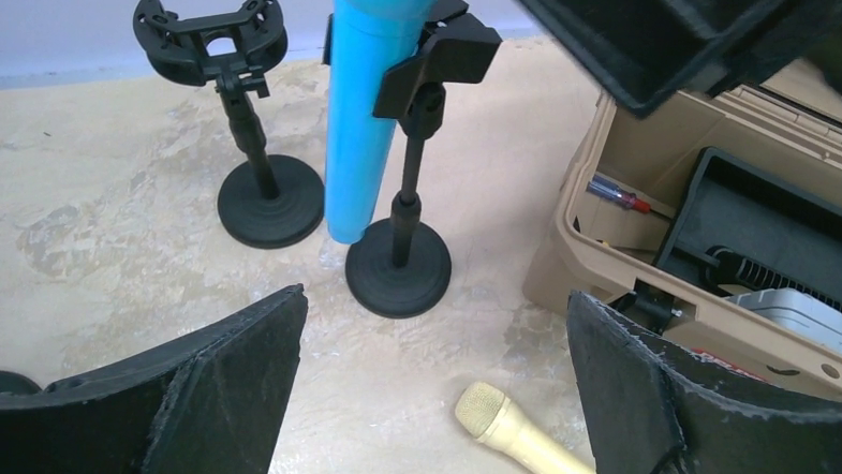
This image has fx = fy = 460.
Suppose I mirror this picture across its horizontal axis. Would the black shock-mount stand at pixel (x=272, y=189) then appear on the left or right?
Left.
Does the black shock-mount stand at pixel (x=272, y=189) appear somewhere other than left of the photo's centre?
No.
